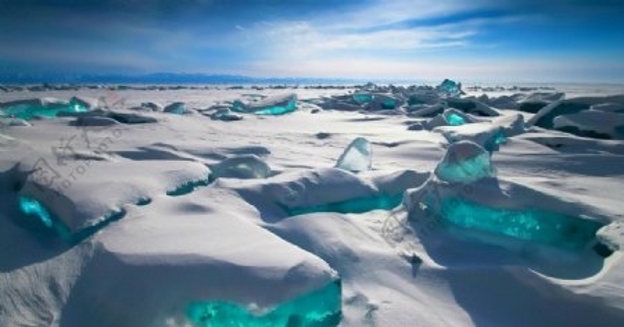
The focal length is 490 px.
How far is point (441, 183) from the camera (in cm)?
264.3
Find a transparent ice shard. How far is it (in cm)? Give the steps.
Pixel: (522, 223)
Opposite edges: (441, 209), (595, 234)
Apparent size = sqrt((595 - 441)**2 + (234 - 209)**2) = 156 px
True size ~ 76.4 cm
Distance from the camera = focal length * true size / apparent size = 490 * 76.4 / 156 = 240.0 cm
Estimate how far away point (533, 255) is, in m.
2.263
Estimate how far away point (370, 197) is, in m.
2.818
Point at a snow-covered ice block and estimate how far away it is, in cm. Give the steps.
Pixel: (326, 190)
Opposite edges: (215, 184), (426, 176)
Apparent size = sqrt((426 - 215)**2 + (184 - 176)**2) = 211 px
True size ~ 117.8 cm
Distance from the camera = focal length * true size / apparent size = 490 * 117.8 / 211 = 273.6 cm
